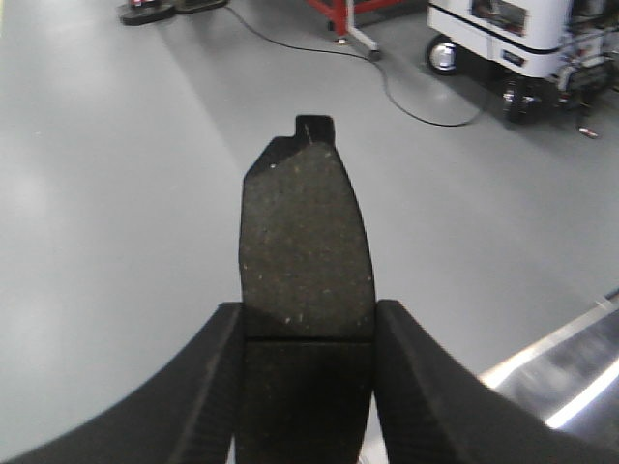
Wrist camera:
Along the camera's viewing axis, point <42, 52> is 2.93 meters out.
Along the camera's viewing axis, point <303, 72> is 2.43 meters out.
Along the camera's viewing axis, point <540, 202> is 1.58 meters out.
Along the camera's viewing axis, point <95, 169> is 1.96 meters out.
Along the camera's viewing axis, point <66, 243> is 1.65 meters out.
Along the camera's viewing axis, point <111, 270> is 1.53 meters out.
